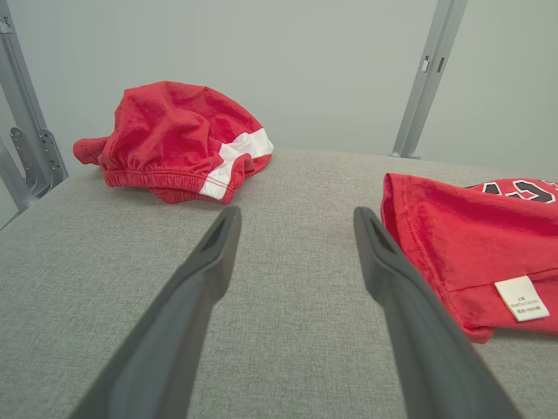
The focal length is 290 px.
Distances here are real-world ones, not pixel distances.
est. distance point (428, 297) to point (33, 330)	240 mm
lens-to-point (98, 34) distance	595 mm
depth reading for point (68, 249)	246 mm
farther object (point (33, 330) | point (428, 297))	point (33, 330)
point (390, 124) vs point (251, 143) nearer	point (251, 143)
